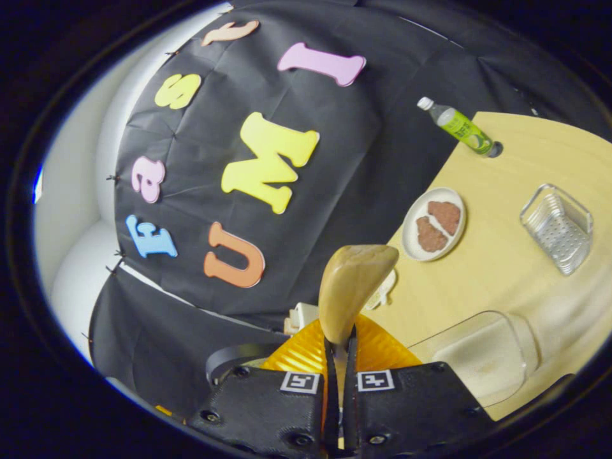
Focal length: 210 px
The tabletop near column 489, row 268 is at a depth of 0.245 meters.
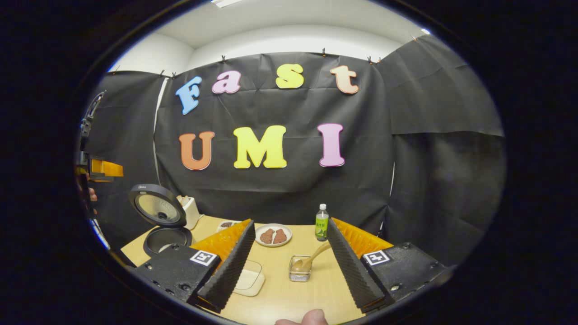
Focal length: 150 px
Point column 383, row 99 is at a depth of 0.838 meters.
